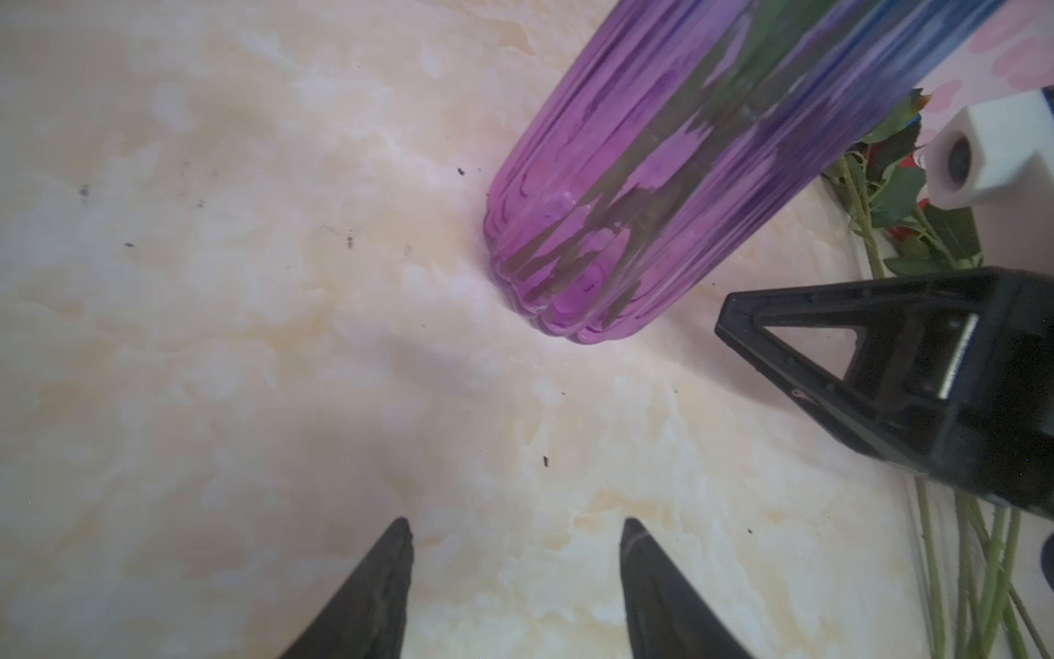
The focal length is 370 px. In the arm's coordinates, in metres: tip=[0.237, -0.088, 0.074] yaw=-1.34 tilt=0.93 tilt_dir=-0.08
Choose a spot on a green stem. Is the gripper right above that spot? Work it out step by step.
Green stem: at (935, 630)
Going straight down, the gripper lands at: (447, 525)
Error right in the picture ≈ 0.310 m
Error up in the picture ≈ -0.064 m
Picture right, in the arm's axes = (cos(yaw), sin(yaw)) = (cos(-1.34), sin(-1.34)) = (0.229, -0.973)
Picture up, in the arm's axes = (-sin(yaw), cos(yaw)) = (0.973, 0.229)
Move = error right × picture right + error up × picture up = 0.310 × (0.229, -0.973) + (-0.064) × (0.973, 0.229) = (0.009, -0.316) m
Target = tip + move = (0.237, -0.088) + (0.009, -0.316) = (0.246, -0.404) m
Length of the move = √(0.009² + (-0.316)²) = 0.316 m
Lined up (within 0.02 m)? 0.316 ≥ 0.02, so no
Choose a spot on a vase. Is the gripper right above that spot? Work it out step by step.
Vase: at (708, 104)
Going straight down, the gripper lands at: (447, 525)
Error right in the picture ≈ 0.046 m
Error up in the picture ≈ 0.113 m
Picture right, in the arm's axes = (cos(yaw), sin(yaw)) = (cos(-1.34), sin(-1.34)) = (0.229, -0.973)
Picture up, in the arm's axes = (-sin(yaw), cos(yaw)) = (0.973, 0.229)
Move = error right × picture right + error up × picture up = 0.046 × (0.229, -0.973) + 0.113 × (0.973, 0.229) = (0.120, -0.019) m
Target = tip + move = (0.237, -0.088) + (0.120, -0.019) = (0.357, -0.107) m
Length of the move = √(0.120² + (-0.019)²) = 0.121 m
Lined up (within 0.02 m)? 0.121 ≥ 0.02, so no
